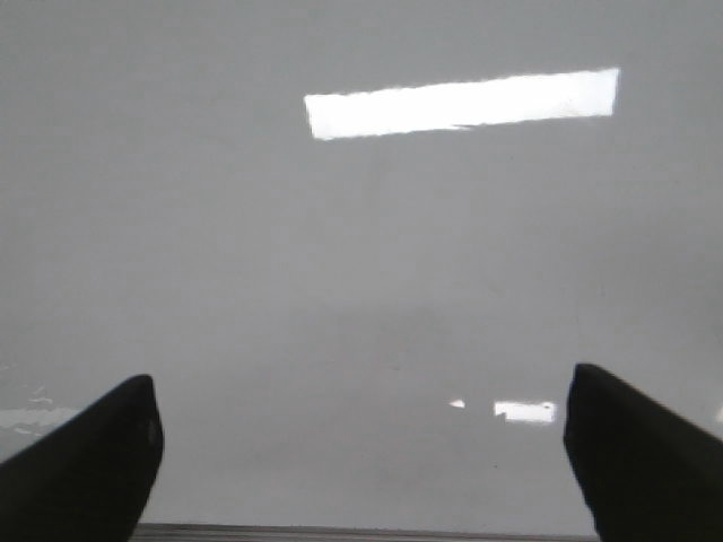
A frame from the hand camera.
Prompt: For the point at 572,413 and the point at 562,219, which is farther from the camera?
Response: The point at 562,219

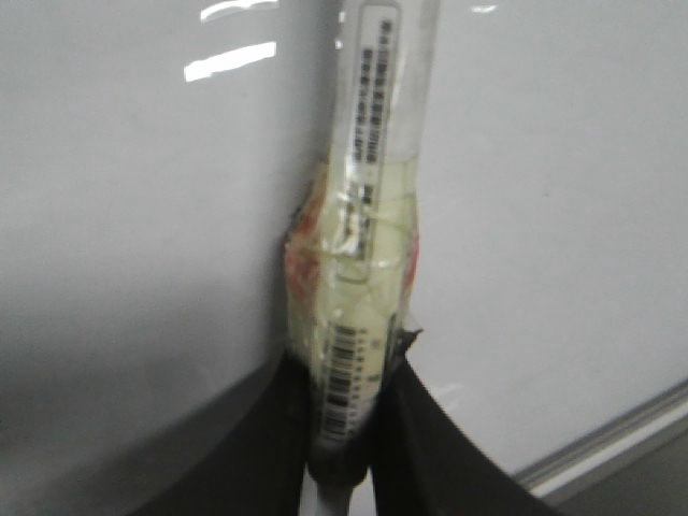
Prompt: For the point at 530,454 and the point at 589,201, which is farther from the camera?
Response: The point at 530,454

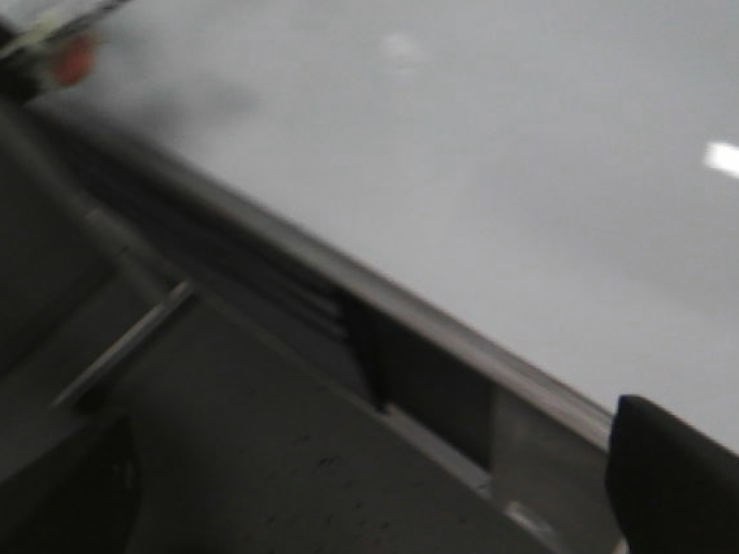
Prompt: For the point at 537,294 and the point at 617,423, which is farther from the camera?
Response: The point at 537,294

